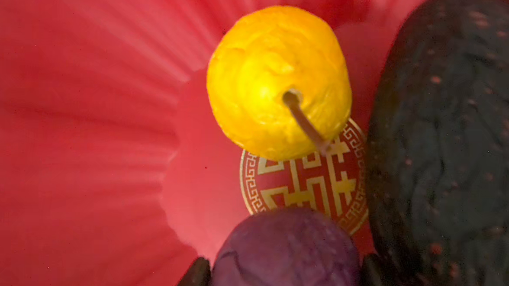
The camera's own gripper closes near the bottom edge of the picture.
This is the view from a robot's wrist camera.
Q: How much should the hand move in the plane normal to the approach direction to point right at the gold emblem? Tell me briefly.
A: Adjust 1.1cm to the right and 0.3cm up.
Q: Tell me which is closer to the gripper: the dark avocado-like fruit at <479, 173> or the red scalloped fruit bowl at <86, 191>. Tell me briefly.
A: It would be the dark avocado-like fruit.
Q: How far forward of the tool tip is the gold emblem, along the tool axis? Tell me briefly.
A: About 3.8cm, forward only.
